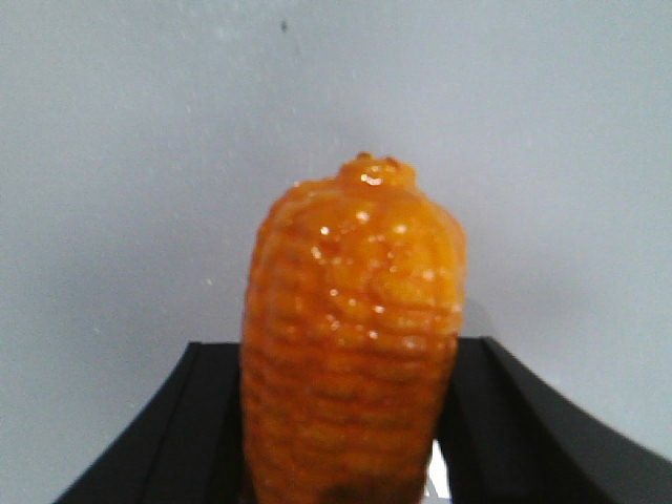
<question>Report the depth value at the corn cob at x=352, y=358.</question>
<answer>It's roughly 8 cm from the lens.</answer>
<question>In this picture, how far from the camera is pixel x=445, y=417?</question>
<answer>It's 10 cm away.</answer>
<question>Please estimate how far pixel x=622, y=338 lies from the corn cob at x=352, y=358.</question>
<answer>Somewhere around 10 cm.</answer>
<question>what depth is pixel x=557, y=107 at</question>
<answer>Close to 15 cm.</answer>
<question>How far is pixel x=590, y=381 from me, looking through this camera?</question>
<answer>Around 15 cm.</answer>
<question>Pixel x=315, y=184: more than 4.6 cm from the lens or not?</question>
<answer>yes</answer>
